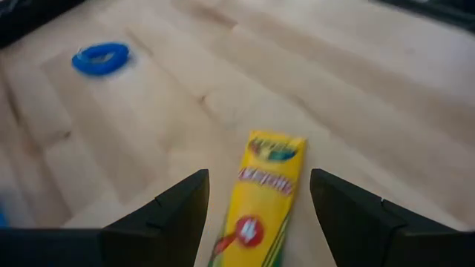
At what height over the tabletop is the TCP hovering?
4.2 cm
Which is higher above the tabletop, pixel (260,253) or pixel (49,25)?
pixel (260,253)
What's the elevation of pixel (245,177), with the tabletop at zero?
2.1 cm
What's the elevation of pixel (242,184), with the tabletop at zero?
2.1 cm
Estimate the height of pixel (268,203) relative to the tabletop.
2.2 cm
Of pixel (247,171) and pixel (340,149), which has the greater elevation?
pixel (247,171)
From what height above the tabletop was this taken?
14.6 cm
